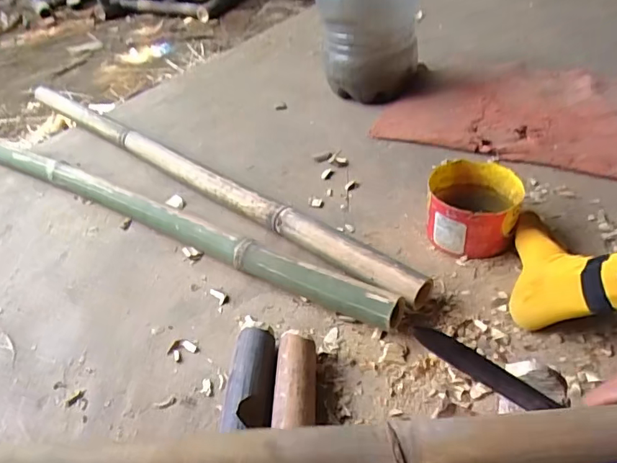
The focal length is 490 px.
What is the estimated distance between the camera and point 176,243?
0.897 metres

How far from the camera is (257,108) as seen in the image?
1.316m

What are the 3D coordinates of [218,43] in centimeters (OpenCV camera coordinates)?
(-46.0, -96.4, 251.3)

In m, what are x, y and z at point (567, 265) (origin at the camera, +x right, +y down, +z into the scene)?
(0.331, 0.044, 0.625)

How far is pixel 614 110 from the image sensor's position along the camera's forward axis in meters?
0.965

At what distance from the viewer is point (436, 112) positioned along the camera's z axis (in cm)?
105.8

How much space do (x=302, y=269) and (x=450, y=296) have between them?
8.88 inches

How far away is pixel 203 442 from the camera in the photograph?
357 millimetres

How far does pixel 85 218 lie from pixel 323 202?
0.486 meters

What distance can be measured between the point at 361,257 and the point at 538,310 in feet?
0.819

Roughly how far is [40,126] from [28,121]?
4.85 inches

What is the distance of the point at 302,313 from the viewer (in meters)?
0.744

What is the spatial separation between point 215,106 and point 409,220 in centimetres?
73.9

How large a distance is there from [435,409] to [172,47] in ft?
7.680

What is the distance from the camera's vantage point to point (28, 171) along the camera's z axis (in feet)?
3.667

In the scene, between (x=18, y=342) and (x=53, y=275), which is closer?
(x=18, y=342)

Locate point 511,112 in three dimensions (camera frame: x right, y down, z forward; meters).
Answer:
(0.420, -0.248, 1.015)

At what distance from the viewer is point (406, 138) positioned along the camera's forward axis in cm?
103.8

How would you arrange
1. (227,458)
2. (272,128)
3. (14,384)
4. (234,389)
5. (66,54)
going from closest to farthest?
(227,458) < (234,389) < (14,384) < (272,128) < (66,54)

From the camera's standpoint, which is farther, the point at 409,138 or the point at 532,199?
the point at 409,138

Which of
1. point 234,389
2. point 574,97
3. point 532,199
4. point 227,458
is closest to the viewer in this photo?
point 227,458

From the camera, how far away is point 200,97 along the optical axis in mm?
1428

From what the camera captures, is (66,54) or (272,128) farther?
(66,54)
